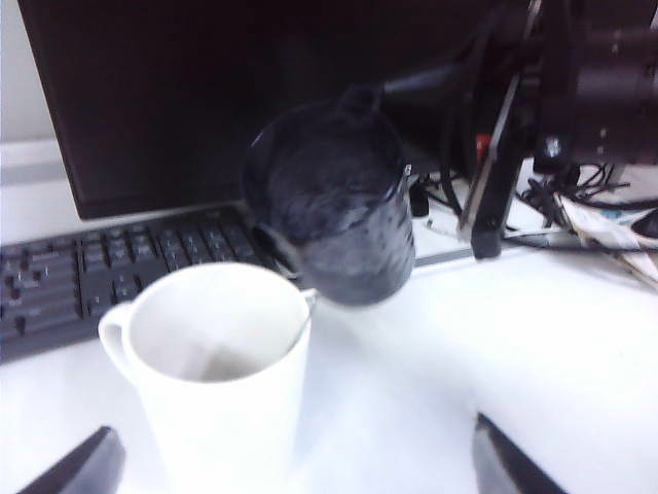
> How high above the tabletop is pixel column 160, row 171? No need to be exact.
around 0.11 m
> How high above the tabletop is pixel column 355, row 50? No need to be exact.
around 0.20 m
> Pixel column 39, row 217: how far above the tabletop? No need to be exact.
around 0.04 m
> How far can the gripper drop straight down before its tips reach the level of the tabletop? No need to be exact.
around 0.19 m
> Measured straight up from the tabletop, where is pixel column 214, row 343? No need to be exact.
around 0.07 m
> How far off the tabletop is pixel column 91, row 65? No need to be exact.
around 0.19 m
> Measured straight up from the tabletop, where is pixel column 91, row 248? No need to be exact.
around 0.02 m
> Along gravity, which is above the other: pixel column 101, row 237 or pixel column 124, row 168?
pixel column 124, row 168
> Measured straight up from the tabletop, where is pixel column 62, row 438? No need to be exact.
around 0.00 m
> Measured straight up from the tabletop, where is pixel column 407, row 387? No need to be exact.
around 0.00 m
